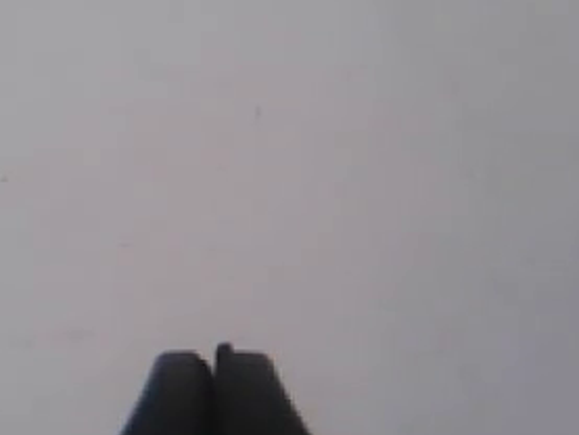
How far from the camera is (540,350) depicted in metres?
0.272

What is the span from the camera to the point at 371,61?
357 mm

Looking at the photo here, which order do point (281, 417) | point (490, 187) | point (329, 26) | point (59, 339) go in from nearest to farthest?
point (281, 417), point (59, 339), point (490, 187), point (329, 26)

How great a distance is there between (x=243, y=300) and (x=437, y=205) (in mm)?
67

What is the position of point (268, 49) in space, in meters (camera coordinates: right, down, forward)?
(-0.007, -0.059, 0.361)

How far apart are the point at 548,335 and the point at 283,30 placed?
151mm

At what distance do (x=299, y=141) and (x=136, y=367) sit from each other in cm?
9.8

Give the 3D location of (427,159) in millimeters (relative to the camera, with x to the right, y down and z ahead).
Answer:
(42, -18, 321)

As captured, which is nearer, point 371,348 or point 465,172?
point 371,348

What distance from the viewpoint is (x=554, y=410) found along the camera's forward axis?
259 mm

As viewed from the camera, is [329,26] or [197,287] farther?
[329,26]

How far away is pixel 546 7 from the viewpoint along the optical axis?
14.93 inches

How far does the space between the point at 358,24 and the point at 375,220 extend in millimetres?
98

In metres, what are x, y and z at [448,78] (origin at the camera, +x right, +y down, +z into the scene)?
(0.053, -0.047, 0.351)

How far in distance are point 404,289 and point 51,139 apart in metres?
0.123

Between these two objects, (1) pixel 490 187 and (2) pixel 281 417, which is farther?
(1) pixel 490 187

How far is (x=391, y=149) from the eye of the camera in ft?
1.066

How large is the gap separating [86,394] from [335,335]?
0.066 metres

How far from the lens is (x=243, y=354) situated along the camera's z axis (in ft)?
0.876

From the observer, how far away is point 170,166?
0.317 metres

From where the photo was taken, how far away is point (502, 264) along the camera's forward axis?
292 millimetres

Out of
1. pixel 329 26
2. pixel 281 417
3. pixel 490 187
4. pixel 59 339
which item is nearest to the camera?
pixel 281 417

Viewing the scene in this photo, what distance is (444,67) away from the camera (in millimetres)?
354
